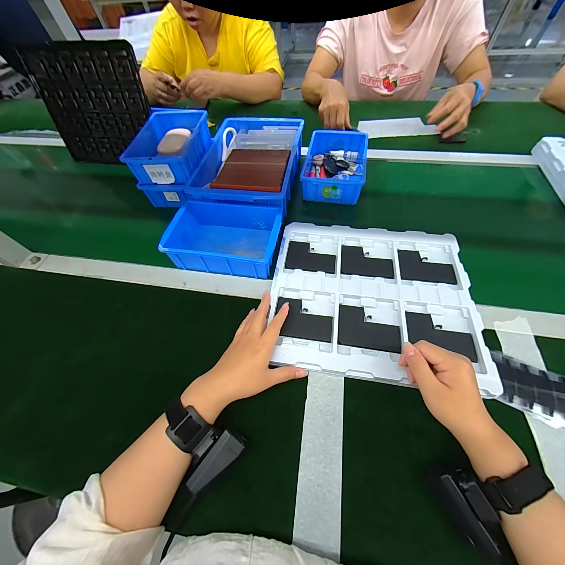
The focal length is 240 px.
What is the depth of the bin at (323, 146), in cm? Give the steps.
Opposite edges: (333, 130), (333, 203)
True size ≈ 17.4 cm
Size in pixels = 203 − 130 = 73 px
Distance = focal length × true size ÷ size in pixels = 240 × 17.4 ÷ 73 = 57.2 cm
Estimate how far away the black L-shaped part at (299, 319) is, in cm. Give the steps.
Opposite edges: (274, 312), (332, 320)
True size ≈ 9.3 cm
Size in pixels = √((332 − 274)² + (320 − 312)²) = 59 px
Distance = focal length × true size ÷ size in pixels = 240 × 9.3 ÷ 59 = 37.8 cm
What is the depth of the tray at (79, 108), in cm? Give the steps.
Opposite edges: (23, 65), (138, 65)
True size ≈ 30.1 cm
Size in pixels = 138 − 23 = 115 px
Distance = focal length × true size ÷ size in pixels = 240 × 30.1 ÷ 115 = 62.8 cm
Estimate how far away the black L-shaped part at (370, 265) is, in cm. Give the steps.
Opposite edges: (340, 259), (392, 264)
True size ≈ 9.4 cm
Size in pixels = √((392 − 340)² + (264 − 259)²) = 52 px
Distance = focal length × true size ÷ size in pixels = 240 × 9.4 ÷ 52 = 43.4 cm
